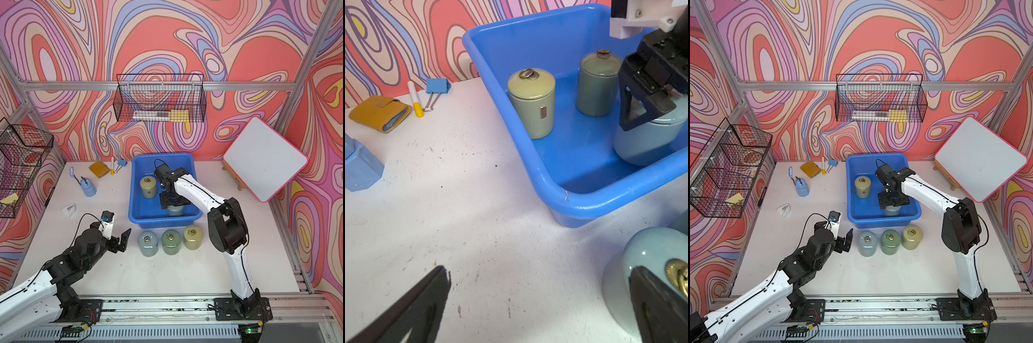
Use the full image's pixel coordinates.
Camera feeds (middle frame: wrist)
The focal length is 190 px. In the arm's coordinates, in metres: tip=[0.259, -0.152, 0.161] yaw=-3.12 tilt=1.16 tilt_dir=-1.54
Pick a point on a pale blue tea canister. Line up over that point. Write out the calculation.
Pale blue tea canister: pixel (649, 142)
Spot straight below the gripper: (542, 311)
Gap right in the image ≈ 0.148 m
Gap up in the image ≈ 0.168 m
Image right, in the arm's axes = (cos(yaw), sin(yaw)) = (cos(-3.12), sin(-3.12)) = (-1.000, -0.022)
Image up, in the arm's axes = (-sin(yaw), cos(yaw)) = (0.022, -1.000)
Move = gap right · image right + gap up · image up = 0.148 · (-1.000, -0.022) + 0.168 · (0.022, -1.000) = (-0.144, -0.171) m
Target = tip + move = (0.259, -0.152) + (-0.144, -0.171) = (0.115, -0.323) m
Length of the move = √((-0.144)² + (-0.171)²) = 0.224 m
Lined up before moving (within 0.02 m)? 0.224 ≥ 0.02, so no
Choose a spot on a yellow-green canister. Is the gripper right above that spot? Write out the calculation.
Yellow-green canister: pixel (532, 101)
Spot straight below the gripper: (542, 311)
Gap right in the image ≈ -0.011 m
Gap up in the image ≈ 0.241 m
Image right, in the arm's axes = (cos(yaw), sin(yaw)) = (cos(-3.12), sin(-3.12)) = (-1.000, -0.022)
Image up, in the arm's axes = (-sin(yaw), cos(yaw)) = (0.022, -1.000)
Move = gap right · image right + gap up · image up = -0.011 · (-1.000, -0.022) + 0.241 · (0.022, -1.000) = (0.016, -0.241) m
Target = tip + move = (0.259, -0.152) + (0.016, -0.241) = (0.275, -0.393) m
Length of the move = √(0.016² + (-0.241)²) = 0.242 m
Lined up (within 0.02 m)? 0.242 ≥ 0.02, so no
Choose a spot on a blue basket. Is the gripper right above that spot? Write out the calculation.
Blue basket: pixel (560, 192)
Spot straight below the gripper: (542, 311)
Gap right in the image ≈ 0.016 m
Gap up in the image ≈ 0.060 m
Image right, in the arm's axes = (cos(yaw), sin(yaw)) = (cos(-3.12), sin(-3.12)) = (-1.000, -0.022)
Image up, in the arm's axes = (-sin(yaw), cos(yaw)) = (0.022, -1.000)
Move = gap right · image right + gap up · image up = 0.016 · (-1.000, -0.022) + 0.060 · (0.022, -1.000) = (-0.015, -0.060) m
Target = tip + move = (0.259, -0.152) + (-0.015, -0.060) = (0.244, -0.212) m
Length of the move = √((-0.015)² + (-0.060)²) = 0.062 m
Lined up (within 0.02 m)? 0.062 ≥ 0.02, so no
